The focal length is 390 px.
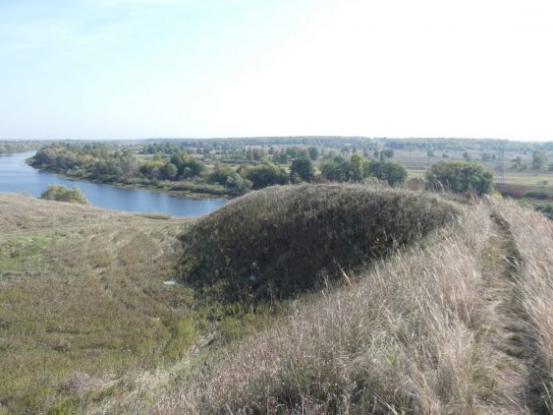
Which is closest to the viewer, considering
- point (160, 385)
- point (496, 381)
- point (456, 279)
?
point (496, 381)

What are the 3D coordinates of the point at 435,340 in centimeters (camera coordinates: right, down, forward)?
(136, 114, 337)

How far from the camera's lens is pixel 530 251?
6.19m

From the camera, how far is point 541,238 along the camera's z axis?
690cm

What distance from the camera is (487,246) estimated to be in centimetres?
729

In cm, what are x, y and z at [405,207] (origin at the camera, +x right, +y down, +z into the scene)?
(409, 2, 1253)

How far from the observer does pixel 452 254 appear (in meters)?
5.84

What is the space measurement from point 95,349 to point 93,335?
65 cm

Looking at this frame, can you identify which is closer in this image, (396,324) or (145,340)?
(396,324)

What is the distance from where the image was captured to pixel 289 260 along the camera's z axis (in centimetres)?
1279

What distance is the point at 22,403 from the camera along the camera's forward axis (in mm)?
6373

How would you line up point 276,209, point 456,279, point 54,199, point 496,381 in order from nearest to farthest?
1. point 496,381
2. point 456,279
3. point 276,209
4. point 54,199

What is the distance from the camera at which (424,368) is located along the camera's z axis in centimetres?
315

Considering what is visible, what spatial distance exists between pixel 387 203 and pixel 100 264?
1072 centimetres

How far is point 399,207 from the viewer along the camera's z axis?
12.7 meters

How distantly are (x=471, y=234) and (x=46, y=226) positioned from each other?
2302 cm

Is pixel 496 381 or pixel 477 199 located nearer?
pixel 496 381

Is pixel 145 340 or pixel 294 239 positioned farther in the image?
pixel 294 239

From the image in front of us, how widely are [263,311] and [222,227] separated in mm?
6866

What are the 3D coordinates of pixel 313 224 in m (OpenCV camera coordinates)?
(1.32, 0.62, 13.87)

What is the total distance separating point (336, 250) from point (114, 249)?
9.90 meters

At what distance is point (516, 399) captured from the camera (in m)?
3.08

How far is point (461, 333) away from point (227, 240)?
1229cm
